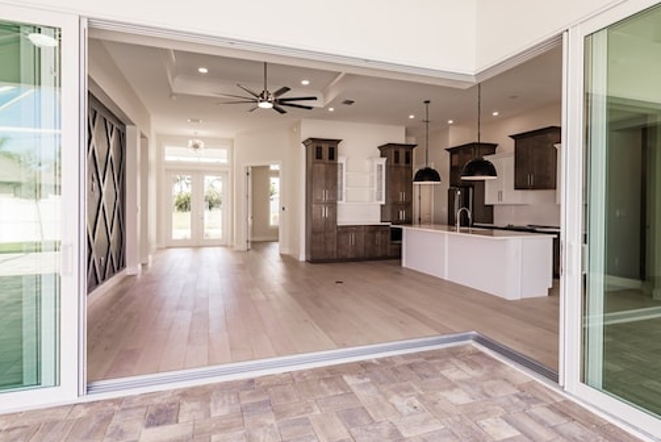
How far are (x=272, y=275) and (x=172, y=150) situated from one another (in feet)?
20.8

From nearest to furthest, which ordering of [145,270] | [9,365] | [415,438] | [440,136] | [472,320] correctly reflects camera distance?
[415,438], [9,365], [472,320], [145,270], [440,136]

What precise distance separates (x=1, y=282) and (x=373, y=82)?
4.93 metres

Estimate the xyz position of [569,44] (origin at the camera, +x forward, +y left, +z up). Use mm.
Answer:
(2583, -1687, 1245)

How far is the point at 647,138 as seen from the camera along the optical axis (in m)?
2.31

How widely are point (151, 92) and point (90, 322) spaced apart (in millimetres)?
4199

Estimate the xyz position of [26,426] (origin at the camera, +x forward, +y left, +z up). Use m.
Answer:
(2.37, 1.78, -1.21)

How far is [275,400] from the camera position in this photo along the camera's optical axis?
2641 mm

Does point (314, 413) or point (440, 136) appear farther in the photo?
point (440, 136)

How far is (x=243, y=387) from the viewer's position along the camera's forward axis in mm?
2845

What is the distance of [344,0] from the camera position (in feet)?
10.3

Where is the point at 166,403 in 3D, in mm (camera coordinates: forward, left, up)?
(2640, 1092, -1214)

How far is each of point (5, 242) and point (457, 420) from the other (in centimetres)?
312

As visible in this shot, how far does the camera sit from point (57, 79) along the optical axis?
8.40 feet

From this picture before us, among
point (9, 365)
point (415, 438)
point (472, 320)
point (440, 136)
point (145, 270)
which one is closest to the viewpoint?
point (415, 438)

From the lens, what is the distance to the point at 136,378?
2848 millimetres

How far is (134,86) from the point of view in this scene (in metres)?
6.37

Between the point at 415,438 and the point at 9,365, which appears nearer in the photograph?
the point at 415,438

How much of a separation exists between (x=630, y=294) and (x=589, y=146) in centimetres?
103

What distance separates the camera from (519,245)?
515 cm

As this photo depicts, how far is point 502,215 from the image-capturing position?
855 cm

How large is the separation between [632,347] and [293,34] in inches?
128

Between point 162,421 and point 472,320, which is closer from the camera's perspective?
point 162,421
